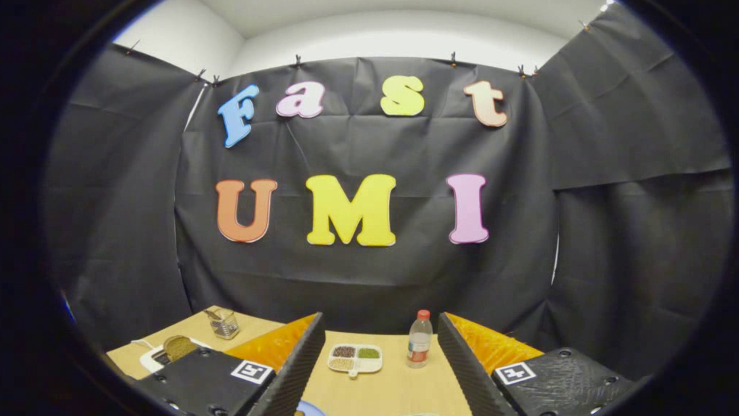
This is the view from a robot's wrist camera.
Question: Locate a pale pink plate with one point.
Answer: I'd need a view that shows the pale pink plate, and this one doesn't.

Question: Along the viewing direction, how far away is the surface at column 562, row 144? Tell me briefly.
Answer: Maybe 698 millimetres.

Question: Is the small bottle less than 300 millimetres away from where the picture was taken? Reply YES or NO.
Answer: NO

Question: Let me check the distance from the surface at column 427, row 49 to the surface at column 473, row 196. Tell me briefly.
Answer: 933 millimetres

